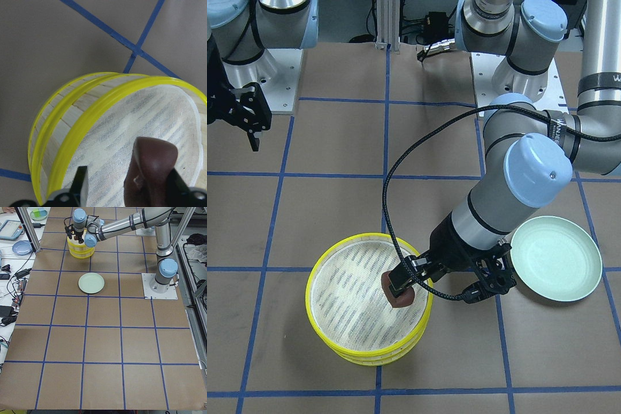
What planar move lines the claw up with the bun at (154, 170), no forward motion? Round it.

0.02 meters to the right; 0.01 meters up

